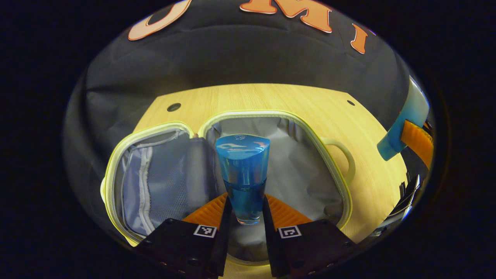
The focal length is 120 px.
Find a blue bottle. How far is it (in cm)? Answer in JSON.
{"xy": [243, 170], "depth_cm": 8.2}
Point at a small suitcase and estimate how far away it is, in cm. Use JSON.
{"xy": [329, 155], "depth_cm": 17.4}
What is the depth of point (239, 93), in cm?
46.8
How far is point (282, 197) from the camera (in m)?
0.192
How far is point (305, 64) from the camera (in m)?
0.403
